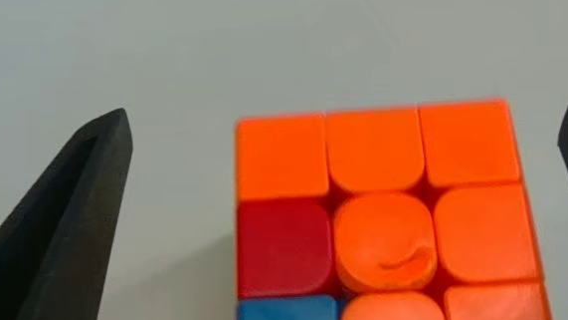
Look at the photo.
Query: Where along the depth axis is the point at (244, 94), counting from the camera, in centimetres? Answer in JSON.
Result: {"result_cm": 20.7}
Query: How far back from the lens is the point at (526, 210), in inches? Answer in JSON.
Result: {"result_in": 4.9}
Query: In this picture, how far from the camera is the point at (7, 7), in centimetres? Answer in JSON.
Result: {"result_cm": 23.5}
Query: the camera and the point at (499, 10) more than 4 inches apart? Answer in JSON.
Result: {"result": true}
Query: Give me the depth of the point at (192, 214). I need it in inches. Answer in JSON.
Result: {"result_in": 7.5}
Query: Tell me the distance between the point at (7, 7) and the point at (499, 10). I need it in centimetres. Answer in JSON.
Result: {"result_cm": 17.3}
